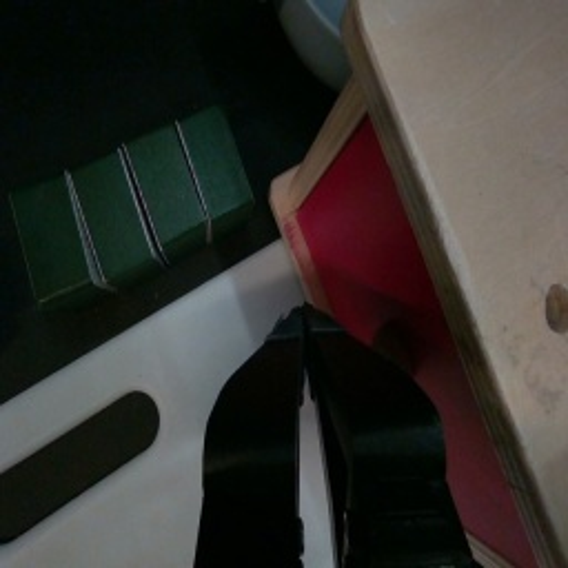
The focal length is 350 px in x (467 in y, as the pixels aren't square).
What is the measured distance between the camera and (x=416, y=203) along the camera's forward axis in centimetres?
7.9

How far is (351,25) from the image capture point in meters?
0.077

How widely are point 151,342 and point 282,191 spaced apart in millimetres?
88

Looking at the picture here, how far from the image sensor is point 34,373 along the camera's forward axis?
165 millimetres

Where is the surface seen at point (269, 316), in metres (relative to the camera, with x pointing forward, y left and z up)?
(0.189, 0.008, -0.013)

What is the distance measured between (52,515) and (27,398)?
0.043 meters

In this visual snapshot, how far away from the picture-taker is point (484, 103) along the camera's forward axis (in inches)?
3.10

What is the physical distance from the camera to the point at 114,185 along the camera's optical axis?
138 millimetres

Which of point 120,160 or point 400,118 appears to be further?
point 120,160

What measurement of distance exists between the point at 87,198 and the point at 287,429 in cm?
11.1

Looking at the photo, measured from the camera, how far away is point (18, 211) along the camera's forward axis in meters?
0.131

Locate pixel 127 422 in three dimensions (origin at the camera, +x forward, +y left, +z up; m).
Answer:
(0.171, 0.077, -0.051)

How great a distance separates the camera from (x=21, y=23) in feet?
0.584

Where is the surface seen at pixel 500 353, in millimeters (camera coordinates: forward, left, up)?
(75, -47, -11)

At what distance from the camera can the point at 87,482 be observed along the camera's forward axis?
16.5cm

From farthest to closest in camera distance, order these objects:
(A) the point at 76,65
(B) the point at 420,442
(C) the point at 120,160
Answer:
(A) the point at 76,65 → (C) the point at 120,160 → (B) the point at 420,442

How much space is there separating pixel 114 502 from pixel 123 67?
0.553 feet

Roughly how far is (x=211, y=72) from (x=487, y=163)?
16.3 cm

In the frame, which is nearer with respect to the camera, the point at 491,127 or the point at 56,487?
the point at 491,127

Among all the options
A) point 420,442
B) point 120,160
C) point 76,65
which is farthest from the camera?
point 76,65

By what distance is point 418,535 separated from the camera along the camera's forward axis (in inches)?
2.57

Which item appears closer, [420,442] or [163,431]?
[420,442]

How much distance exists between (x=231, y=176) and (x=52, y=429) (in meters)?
0.124
